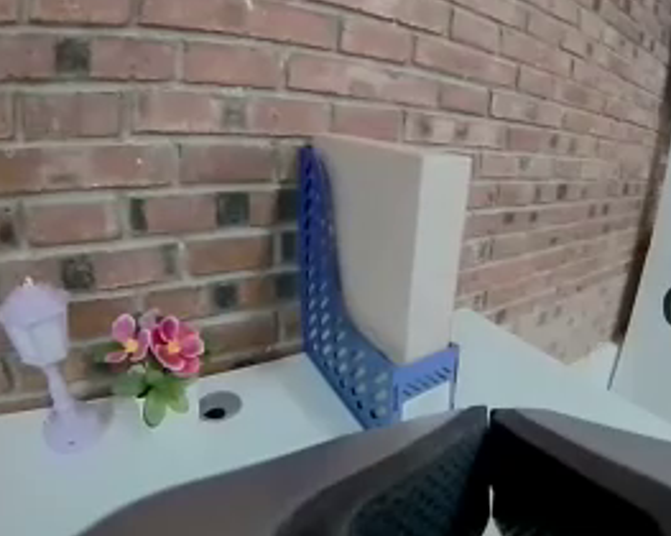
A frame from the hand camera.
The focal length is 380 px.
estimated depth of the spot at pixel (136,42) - 15.4 inches
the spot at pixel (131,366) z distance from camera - 15.6 inches
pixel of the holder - (338,333)
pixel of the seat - not in the image
